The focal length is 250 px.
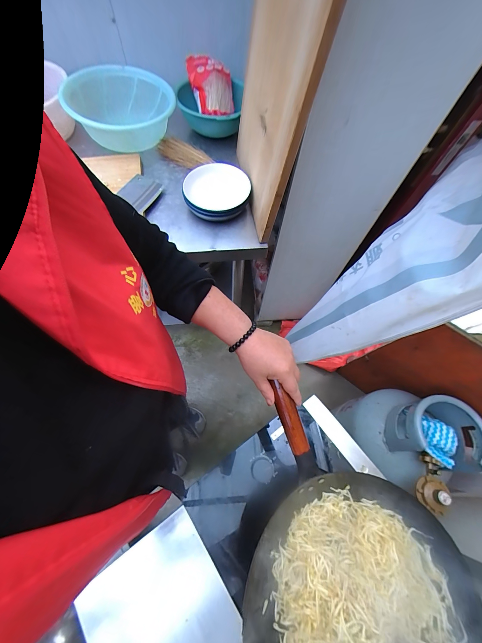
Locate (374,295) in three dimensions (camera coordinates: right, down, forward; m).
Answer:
(0.349, -0.069, 0.661)

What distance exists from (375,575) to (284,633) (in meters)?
0.159

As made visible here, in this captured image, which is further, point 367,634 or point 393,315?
point 393,315

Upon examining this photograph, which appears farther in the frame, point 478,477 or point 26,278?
point 478,477

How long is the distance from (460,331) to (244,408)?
968 millimetres

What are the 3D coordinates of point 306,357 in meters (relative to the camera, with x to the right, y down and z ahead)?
(0.288, 0.157, 1.106)

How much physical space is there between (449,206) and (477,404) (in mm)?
530

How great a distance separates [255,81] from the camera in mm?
684

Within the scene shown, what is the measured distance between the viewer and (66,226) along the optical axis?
0.194 meters

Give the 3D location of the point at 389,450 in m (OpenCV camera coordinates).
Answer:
(0.434, 0.379, 0.740)

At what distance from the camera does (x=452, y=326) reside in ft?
1.684

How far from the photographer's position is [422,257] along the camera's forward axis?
0.553m

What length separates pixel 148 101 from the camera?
963 millimetres

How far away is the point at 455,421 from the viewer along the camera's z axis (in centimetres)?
69.7

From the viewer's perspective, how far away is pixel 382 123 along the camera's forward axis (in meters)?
0.477

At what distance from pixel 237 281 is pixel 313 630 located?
90.1 centimetres

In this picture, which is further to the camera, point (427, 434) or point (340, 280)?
point (340, 280)

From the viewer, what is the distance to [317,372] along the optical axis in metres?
1.342

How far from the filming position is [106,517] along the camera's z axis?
0.213m

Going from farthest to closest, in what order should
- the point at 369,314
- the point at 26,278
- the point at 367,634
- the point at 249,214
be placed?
the point at 249,214 → the point at 369,314 → the point at 367,634 → the point at 26,278

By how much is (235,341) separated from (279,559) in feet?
1.166

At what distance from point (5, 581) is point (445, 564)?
21.57 inches

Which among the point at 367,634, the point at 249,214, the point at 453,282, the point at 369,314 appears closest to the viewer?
the point at 367,634
